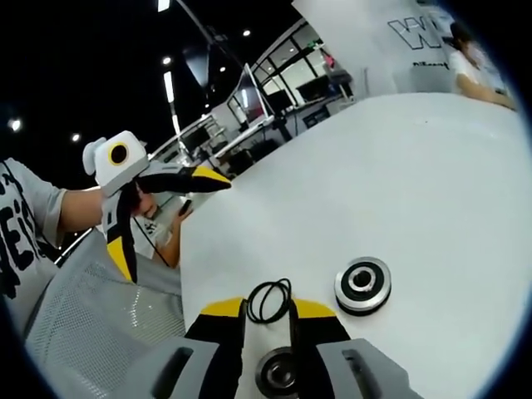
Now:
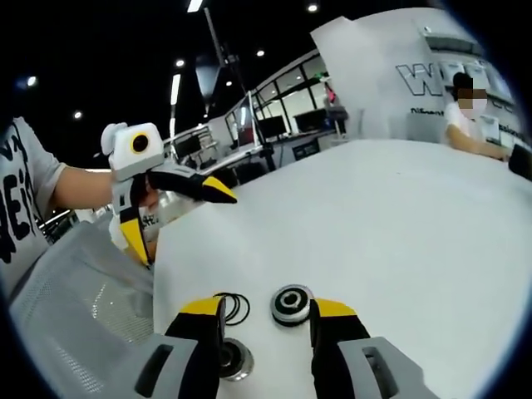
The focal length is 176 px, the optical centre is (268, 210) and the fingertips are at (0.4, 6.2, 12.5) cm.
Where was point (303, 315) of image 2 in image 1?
[381, 298]
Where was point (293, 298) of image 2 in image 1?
[366, 276]
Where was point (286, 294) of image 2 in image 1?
[355, 272]
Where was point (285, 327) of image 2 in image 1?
[356, 317]
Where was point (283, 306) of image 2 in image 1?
[352, 289]
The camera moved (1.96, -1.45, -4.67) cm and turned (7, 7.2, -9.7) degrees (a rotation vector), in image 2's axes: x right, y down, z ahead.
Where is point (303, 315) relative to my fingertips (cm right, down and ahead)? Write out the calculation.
Match in image 1: (381, 298)
Lens distortion: too large to triangulate
Depth ≈ 13.1 cm
Right of the camera ≈ 3.1 cm
Down from the camera ≈ 9.2 cm
Offset = (right, down, depth) − fingertips = (3.1, 9.2, 13.1) − (0.4, 6.2, 12.5) = (2.7, 3.0, 0.6) cm
Would closing now pinch that exact spot? no
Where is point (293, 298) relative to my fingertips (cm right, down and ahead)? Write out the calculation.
Match in image 1: (366, 276)
Lens distortion: too large to triangulate
Depth ≈ 14.6 cm
Right of the camera ≈ 2.4 cm
Down from the camera ≈ 8.0 cm
Offset = (right, down, depth) − fingertips = (2.4, 8.0, 14.6) − (0.4, 6.2, 12.5) = (2.0, 1.8, 2.1) cm
Would closing now pinch that exact spot? no
